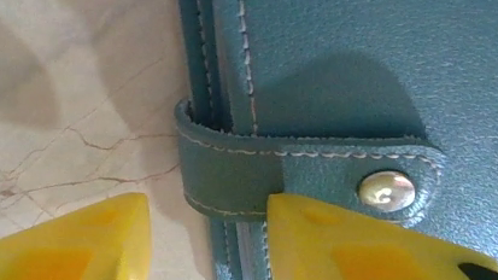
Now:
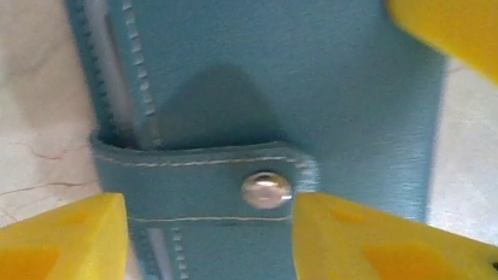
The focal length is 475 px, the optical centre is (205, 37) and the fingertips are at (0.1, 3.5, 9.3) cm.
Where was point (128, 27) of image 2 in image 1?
out of view
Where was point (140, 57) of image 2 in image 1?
[243, 24]
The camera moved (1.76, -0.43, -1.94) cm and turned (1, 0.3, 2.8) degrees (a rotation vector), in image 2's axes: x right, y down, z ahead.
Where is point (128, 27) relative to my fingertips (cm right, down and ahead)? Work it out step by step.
In image 1: out of view, so can't triangulate
Depth ≈ 9.1 cm
Right of the camera = (x − centre x) × depth ÷ focal length = (128 − 205) × 9.1 ÷ 475 = -1.5 cm
Down from the camera = (y − centre y) × depth ÷ focal length = (27 − 37) × 9.1 ÷ 475 = -0.2 cm
Offset = (right, down, depth) − fingertips = (-1.5, -0.2, 9.1) − (0.1, 3.5, 9.3) = (-1.6, -3.7, -0.2) cm
Would closing now pinch that exact spot? no
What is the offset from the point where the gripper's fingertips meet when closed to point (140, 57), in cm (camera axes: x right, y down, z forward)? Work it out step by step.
In image 1: (243, 24)
Lens distortion: small
Corrected for the turn = (243, 24) rotated by (-1, -0.3, -2.8) degrees = (240, 31)
Disparity in x = 240 − 140 = 100 px
Pixels from centre = 240 − 205 = 35 px
Depth = (focal length × move right − pixels from centre × move ahead) ÷ disparity = (475 × 1.76 − 35 × (-1.94)) ÷ 100 = (836 − (-67.9)) ÷ 100 = 903.9 ÷ 100 = 9.0 cm
Right of the camera = (x − centre x) × depth ÷ focal length = (140 − 205) × 9.0 ÷ 475 = -1.2 cm
Down from the camera = (y − centre y) × depth ÷ focal length = (57 − 37) × 9.0 ÷ 475 = 0.4 cm
Offset = (right, down, depth) − fingertips = (-1.2, 0.4, 9.0) − (0.1, 3.5, 9.3) = (-1.3, -3.1, -0.3) cm
Would closing now pinch that exact spot? no
